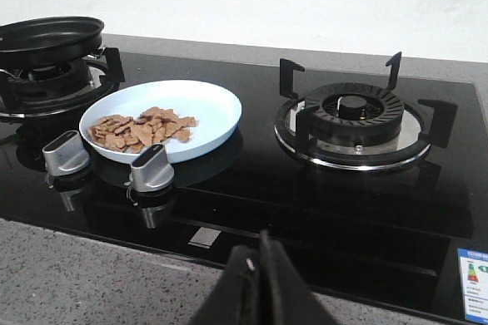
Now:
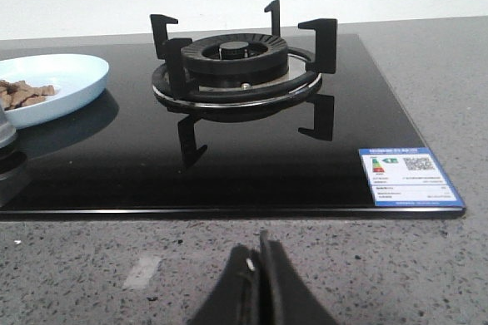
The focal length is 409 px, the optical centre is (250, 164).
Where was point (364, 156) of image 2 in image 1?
[461, 258]
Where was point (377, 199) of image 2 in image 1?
[467, 311]
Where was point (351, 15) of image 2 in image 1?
[472, 54]
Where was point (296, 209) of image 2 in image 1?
[396, 303]
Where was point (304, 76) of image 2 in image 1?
[415, 145]
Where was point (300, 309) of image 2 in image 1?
on the gripper
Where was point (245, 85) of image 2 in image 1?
[358, 147]
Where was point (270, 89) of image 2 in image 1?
[381, 157]
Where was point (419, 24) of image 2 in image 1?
out of view
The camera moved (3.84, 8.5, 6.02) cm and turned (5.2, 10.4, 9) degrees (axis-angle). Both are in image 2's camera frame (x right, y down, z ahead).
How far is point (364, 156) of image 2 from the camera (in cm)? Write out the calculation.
Same point in image 1: (461, 258)
Lens distortion: small
Corrected for the turn = (461, 258) rotated by (-5.2, -10.4, -9) degrees = (392, 262)
Shift in y = 262 - 156 = 106 px
Pixels from centre = 262 - 164 = 98 px
Depth = (focal length × move down - pixels from centre × move ahead) / shift = (409 × 8.5 - 98 × 6.02) / 106 = (3476.5 - 589.96) / 106 = 2886.54 / 106 = 27.2 cm
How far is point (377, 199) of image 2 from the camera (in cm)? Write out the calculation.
Same point in image 1: (467, 311)
Lens distortion: small
Corrected for the turn = (467, 311) rotated by (-5.2, -10.4, -9) degrees = (406, 312)
Shift in y = 312 - 199 = 113 px
Pixels from centre = 312 - 164 = 148 px
Depth = (focal length × move down - pixels from centre × move ahead) / shift = (409 × 8.5 - 148 × 6.02) / 113 = (3476.5 - 890.96) / 113 = 2585.54 / 113 = 22.9 cm
